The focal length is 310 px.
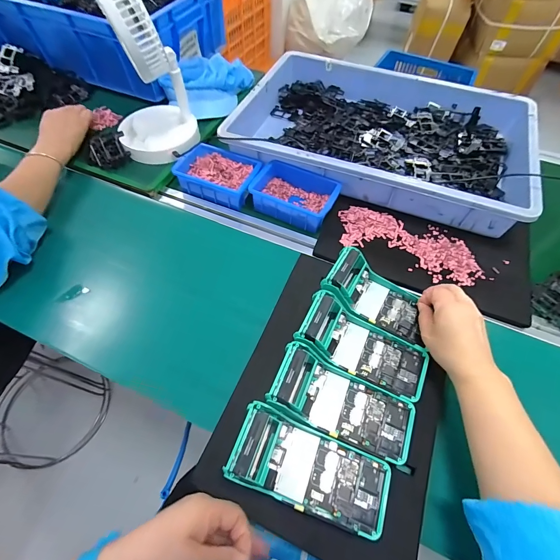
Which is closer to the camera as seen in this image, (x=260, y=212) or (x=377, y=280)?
(x=377, y=280)

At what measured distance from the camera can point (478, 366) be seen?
1.143ft

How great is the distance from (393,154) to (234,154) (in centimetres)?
32.2

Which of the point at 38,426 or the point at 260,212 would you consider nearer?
the point at 260,212

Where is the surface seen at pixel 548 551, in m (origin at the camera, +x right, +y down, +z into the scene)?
(0.209, 0.211, 0.237)

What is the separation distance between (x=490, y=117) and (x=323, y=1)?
0.914m

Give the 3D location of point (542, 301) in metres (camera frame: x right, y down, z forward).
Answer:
(0.406, 0.033, 0.473)

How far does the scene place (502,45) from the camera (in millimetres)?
1603

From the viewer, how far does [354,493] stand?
12.95 inches

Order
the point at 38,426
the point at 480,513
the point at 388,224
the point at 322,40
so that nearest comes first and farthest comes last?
the point at 480,513 → the point at 388,224 → the point at 38,426 → the point at 322,40

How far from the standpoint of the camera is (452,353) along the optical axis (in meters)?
0.362

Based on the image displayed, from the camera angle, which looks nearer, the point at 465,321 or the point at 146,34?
the point at 465,321

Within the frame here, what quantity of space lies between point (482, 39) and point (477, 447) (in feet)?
7.103

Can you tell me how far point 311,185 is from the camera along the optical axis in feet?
1.943

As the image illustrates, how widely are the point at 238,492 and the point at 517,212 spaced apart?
1.771ft

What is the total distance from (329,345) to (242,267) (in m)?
0.479

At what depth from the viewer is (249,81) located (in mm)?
715

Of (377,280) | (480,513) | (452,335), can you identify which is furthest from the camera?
(377,280)

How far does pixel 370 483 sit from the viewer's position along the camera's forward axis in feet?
1.096

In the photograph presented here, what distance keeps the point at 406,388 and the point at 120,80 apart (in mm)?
806

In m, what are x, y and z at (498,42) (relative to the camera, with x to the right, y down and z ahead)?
(1.151, -1.251, 1.611)

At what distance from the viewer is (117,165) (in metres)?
0.605

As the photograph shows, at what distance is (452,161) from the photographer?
0.609 meters
